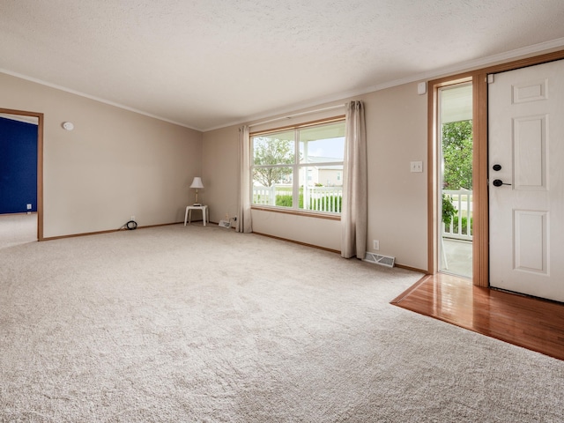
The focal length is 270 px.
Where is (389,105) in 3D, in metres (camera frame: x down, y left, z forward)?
(-1.29, -1.31, 3.27)

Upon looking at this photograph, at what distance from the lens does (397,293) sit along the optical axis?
248cm

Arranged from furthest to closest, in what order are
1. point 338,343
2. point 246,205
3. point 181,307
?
point 246,205
point 181,307
point 338,343

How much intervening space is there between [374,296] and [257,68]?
2.85 meters

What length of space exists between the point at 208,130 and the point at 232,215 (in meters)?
2.22

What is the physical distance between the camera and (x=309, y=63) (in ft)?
9.86

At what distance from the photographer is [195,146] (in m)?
6.53

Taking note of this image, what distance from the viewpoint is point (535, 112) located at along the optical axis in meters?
2.35

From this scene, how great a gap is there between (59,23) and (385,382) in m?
4.11

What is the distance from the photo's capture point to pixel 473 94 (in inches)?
105

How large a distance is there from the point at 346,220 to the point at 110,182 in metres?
4.56

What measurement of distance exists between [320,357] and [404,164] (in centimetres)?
247

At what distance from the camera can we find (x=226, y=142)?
592 cm

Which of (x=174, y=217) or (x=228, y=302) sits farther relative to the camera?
(x=174, y=217)

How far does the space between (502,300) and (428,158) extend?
5.03ft

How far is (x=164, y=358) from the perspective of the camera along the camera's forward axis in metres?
1.51

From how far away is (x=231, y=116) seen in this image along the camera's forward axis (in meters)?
5.34

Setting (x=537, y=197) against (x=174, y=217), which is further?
(x=174, y=217)

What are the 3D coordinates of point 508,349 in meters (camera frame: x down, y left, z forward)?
(0.83, -1.37, 1.62)

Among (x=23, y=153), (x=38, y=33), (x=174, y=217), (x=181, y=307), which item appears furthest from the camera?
(x=23, y=153)

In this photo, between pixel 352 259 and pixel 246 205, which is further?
pixel 246 205

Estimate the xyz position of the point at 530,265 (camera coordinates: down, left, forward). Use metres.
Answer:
(0.49, -2.25, 2.43)

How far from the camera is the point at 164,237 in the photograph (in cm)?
482
